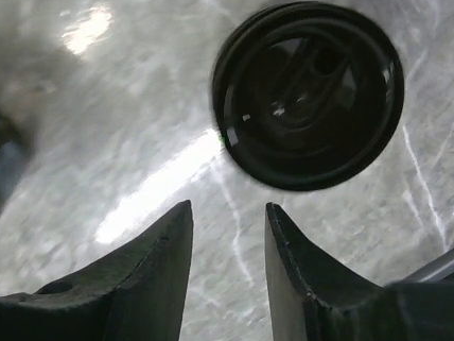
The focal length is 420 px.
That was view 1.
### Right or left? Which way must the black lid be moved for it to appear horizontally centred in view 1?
left

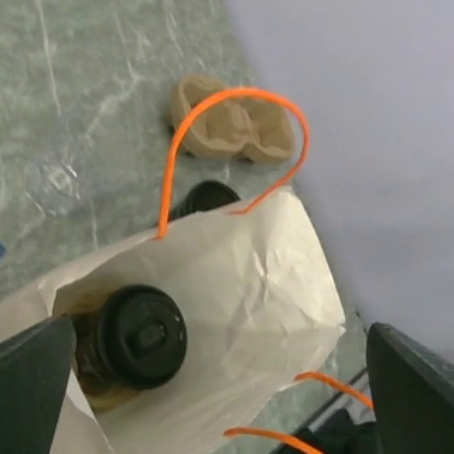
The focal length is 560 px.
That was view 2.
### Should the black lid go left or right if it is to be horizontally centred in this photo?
right

